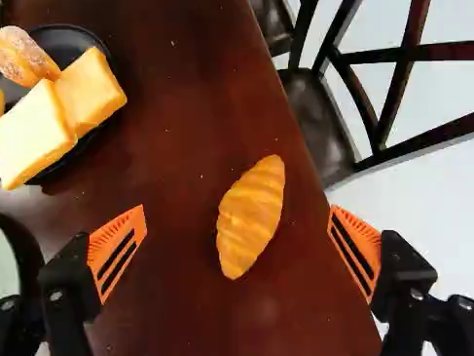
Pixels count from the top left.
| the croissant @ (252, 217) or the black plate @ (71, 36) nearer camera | the croissant |
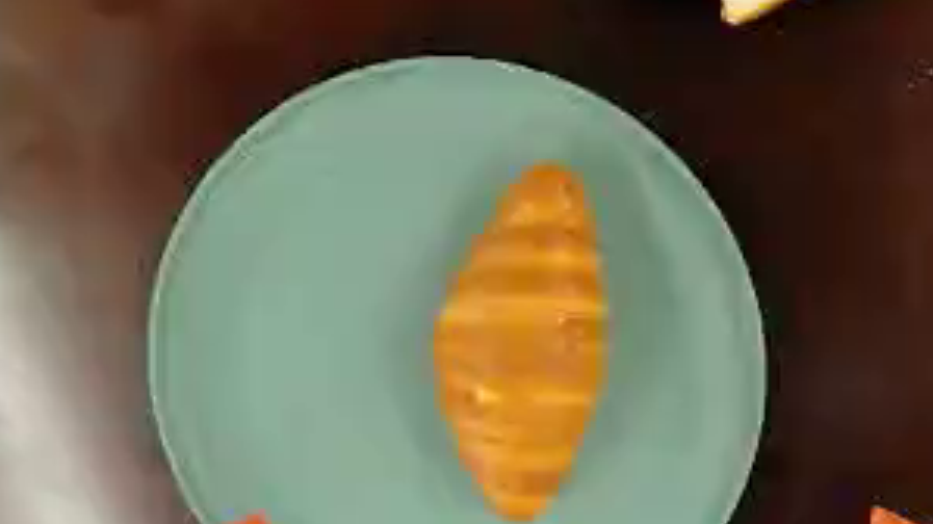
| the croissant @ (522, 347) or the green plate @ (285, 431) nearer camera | the croissant |
